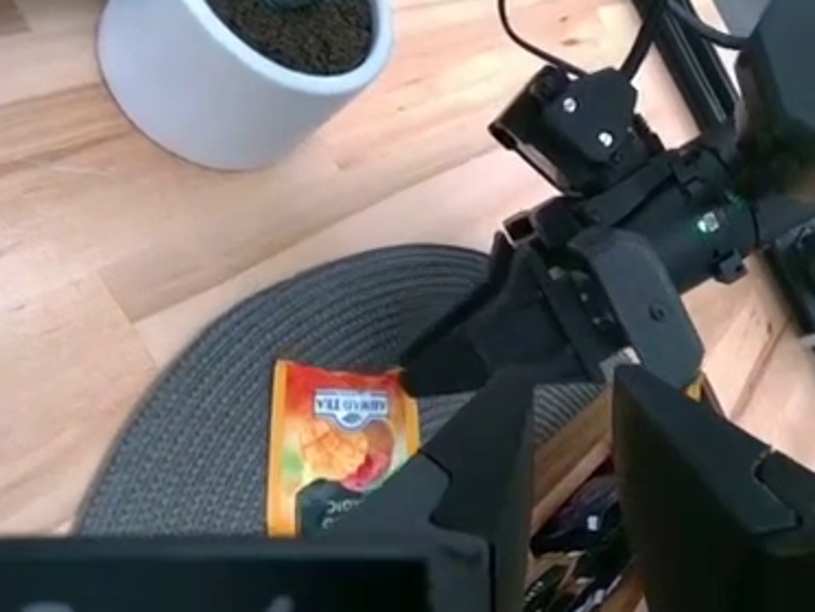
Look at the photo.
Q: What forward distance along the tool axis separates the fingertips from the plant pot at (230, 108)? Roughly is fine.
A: 17 centimeters.
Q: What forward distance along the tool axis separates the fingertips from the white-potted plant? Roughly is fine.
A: 17 centimeters.
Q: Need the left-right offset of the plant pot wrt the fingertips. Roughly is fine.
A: Left 11 centimeters.
